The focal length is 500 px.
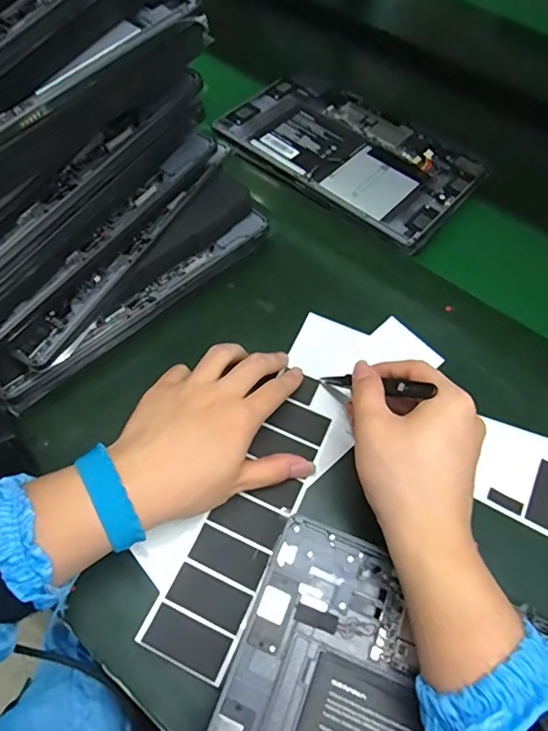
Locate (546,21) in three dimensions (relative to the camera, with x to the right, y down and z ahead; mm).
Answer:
(457, -577, 842)

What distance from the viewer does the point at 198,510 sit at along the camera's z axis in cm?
31.8

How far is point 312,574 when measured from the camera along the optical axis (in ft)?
0.99

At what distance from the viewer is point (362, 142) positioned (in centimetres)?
54.1

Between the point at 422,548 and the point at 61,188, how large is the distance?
299mm

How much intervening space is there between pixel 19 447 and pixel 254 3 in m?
0.81

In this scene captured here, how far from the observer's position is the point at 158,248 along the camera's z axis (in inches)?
15.57

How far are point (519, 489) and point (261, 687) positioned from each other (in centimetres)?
21.9

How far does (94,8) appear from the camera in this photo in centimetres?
26.5

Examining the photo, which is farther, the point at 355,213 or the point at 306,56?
the point at 306,56

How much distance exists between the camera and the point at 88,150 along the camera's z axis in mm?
324

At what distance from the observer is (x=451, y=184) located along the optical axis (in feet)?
1.67

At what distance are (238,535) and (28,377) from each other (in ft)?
0.61

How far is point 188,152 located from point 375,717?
15.89 inches

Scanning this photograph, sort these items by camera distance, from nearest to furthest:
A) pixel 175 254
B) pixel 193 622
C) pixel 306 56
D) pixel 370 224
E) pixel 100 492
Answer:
pixel 100 492, pixel 193 622, pixel 175 254, pixel 370 224, pixel 306 56

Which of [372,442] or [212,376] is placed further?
[212,376]

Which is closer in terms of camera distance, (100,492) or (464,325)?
(100,492)

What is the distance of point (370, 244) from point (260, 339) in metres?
0.14

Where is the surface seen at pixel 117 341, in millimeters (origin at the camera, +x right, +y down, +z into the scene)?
(-122, -18, 390)

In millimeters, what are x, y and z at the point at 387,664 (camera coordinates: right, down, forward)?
(64, 169, 283)

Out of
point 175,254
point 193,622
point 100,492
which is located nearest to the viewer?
point 100,492

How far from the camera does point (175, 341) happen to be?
427 mm

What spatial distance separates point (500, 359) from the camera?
0.41m
